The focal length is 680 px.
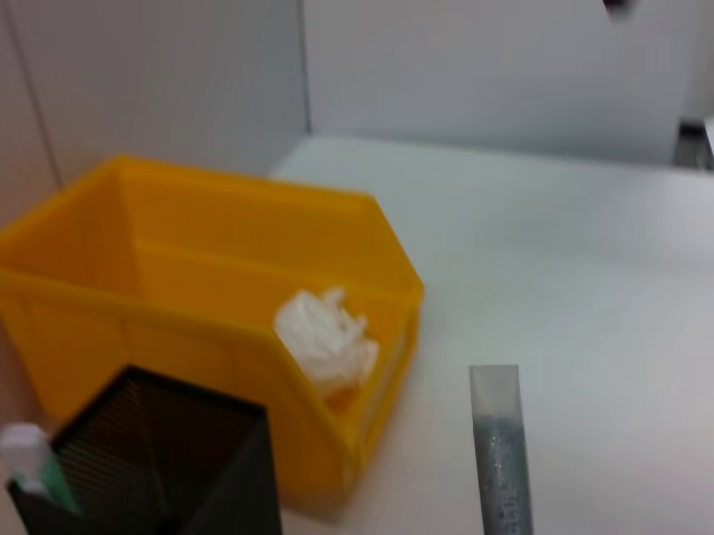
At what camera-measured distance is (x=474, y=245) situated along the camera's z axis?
58.5 centimetres

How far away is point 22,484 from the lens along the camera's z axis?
0.811 ft

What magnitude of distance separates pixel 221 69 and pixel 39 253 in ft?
0.853

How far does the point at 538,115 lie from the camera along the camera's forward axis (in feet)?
2.409

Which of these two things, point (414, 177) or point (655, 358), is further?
point (414, 177)

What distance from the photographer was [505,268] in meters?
0.556

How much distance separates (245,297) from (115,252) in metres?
0.092

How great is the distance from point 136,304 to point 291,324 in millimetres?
111

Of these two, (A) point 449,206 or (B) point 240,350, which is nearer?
(B) point 240,350

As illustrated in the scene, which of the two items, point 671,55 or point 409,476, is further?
point 671,55

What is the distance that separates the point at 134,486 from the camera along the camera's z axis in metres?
0.322

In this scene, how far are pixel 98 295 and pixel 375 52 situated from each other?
1.643 feet

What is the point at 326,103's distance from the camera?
2.581 ft

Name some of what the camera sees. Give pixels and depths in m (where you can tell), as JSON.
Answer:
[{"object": "glue", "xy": [495, 446]}, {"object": "pen holder", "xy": [167, 458], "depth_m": 0.323}]

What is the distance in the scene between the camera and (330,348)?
0.401 m

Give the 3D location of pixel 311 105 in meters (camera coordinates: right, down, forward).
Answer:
(-0.043, -0.192, 0.792)

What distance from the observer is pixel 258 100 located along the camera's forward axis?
2.175 ft

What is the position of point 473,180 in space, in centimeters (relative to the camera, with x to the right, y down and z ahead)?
(12.6, -9.1, 68.8)
